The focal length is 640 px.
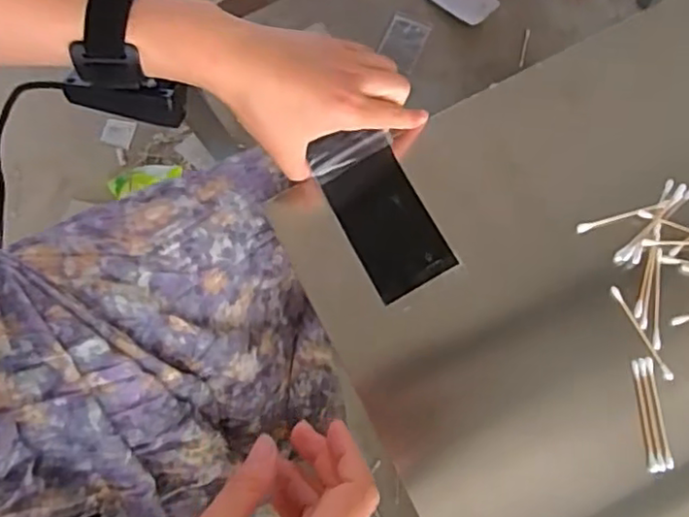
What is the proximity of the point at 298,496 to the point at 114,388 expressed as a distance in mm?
169

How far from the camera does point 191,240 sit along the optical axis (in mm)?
485

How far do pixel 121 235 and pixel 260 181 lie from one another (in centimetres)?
11.0

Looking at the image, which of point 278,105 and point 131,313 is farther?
point 131,313

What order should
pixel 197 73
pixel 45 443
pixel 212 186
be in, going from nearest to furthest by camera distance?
pixel 197 73 → pixel 45 443 → pixel 212 186

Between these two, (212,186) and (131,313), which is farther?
(212,186)

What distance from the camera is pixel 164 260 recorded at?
0.474 metres

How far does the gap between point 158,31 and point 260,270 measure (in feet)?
0.663

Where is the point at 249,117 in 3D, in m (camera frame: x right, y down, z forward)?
(-0.058, -0.090, 0.414)

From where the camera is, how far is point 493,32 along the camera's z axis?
1.028 m

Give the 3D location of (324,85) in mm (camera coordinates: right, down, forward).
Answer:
(-11, -112, 412)

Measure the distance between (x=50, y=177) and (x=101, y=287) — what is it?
684 mm

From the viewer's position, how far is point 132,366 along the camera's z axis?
445mm

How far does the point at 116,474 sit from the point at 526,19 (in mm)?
908

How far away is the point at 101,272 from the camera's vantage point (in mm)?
459

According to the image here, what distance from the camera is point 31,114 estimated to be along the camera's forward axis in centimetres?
106.9

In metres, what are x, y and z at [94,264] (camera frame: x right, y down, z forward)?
(-0.168, 0.003, 0.460)

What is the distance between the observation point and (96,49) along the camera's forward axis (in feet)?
1.225

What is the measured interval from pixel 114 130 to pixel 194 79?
73.9cm

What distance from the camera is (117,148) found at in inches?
42.33

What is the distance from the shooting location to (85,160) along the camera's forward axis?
3.499 feet

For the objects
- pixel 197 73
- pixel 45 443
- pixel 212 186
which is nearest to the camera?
pixel 197 73
